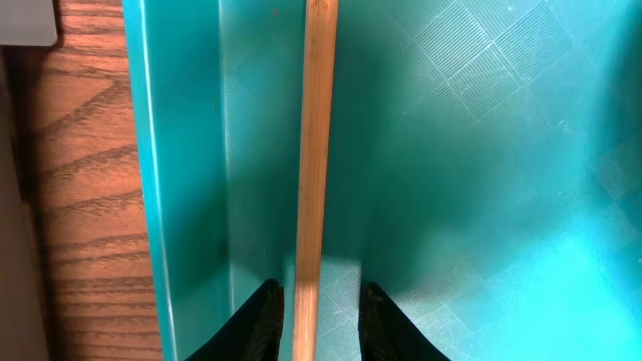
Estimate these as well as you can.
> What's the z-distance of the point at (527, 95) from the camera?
About 3.0 in
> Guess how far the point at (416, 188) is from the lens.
About 3.4 in
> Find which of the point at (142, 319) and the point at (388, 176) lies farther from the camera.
The point at (142, 319)
